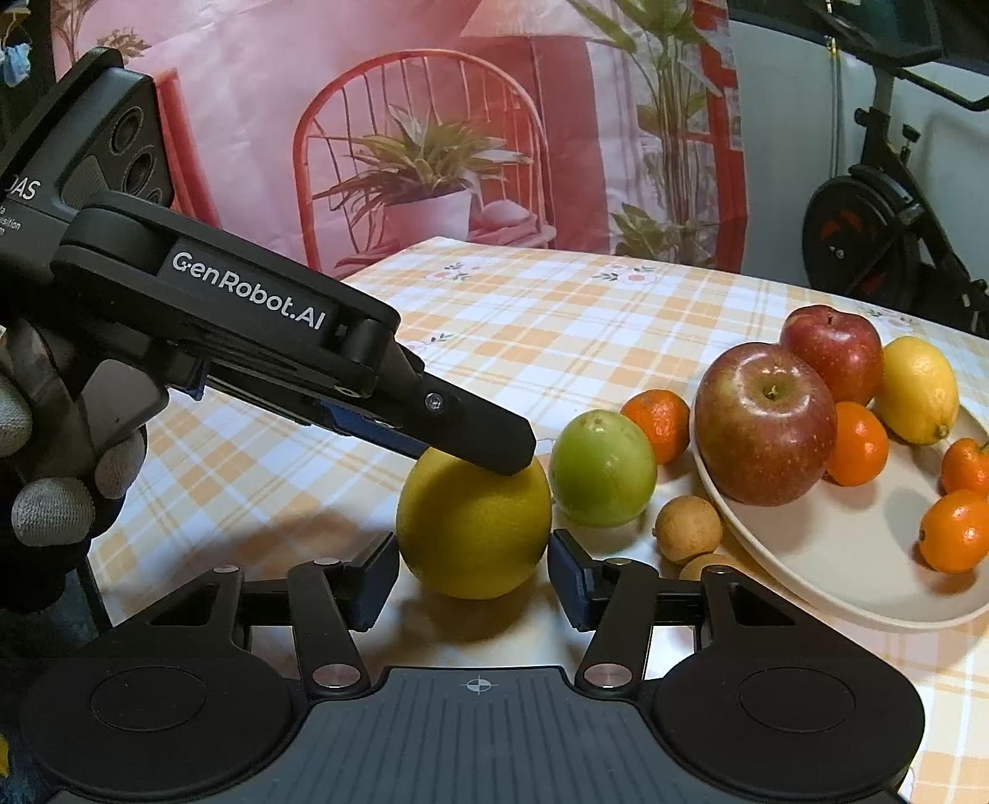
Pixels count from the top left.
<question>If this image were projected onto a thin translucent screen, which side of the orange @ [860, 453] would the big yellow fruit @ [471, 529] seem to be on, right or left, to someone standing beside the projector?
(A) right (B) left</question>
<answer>B</answer>
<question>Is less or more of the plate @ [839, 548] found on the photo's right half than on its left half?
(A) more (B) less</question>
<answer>A</answer>
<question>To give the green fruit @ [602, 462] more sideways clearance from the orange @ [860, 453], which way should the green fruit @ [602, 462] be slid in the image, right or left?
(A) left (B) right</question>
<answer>A</answer>
